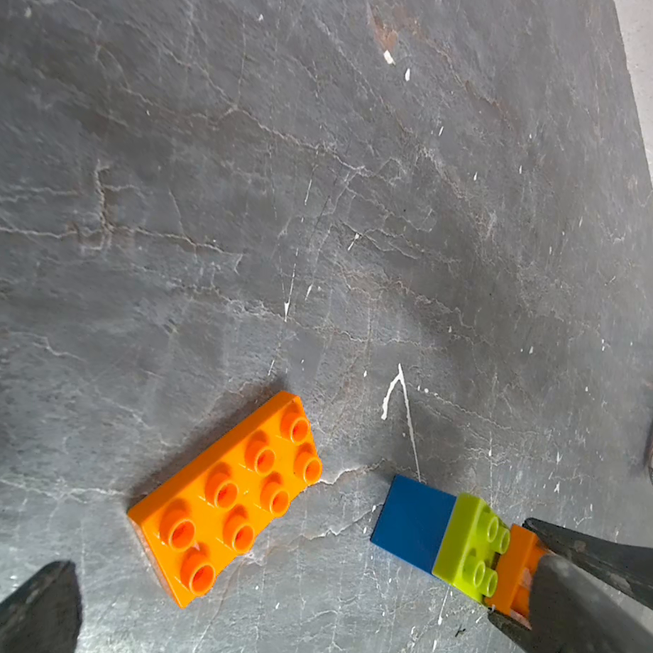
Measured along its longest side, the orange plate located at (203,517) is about 6.2 centimetres.
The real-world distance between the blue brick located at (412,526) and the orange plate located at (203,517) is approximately 10.4 centimetres.
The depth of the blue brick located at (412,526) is 20.7 centimetres.
